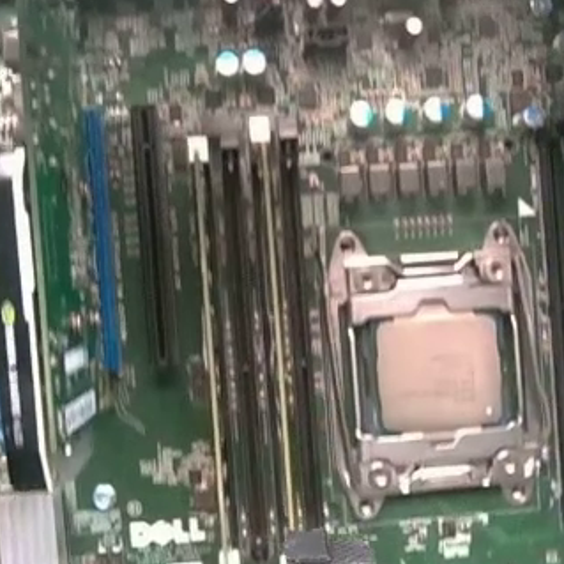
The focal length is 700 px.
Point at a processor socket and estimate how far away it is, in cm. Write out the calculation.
Location: (428, 379)
Opposite edges: (422, 254), (442, 490)
Size in pixels = √((442 - 422)² + (490 - 254)²) = 237 px
Actual size ≈ 8.5 cm
Distance from the camera = focal length · actual size / size in pixels = 700 · 8.5 / 237 = 25.1 cm
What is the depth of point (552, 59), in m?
0.255
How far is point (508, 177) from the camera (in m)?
0.255
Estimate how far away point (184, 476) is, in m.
0.251
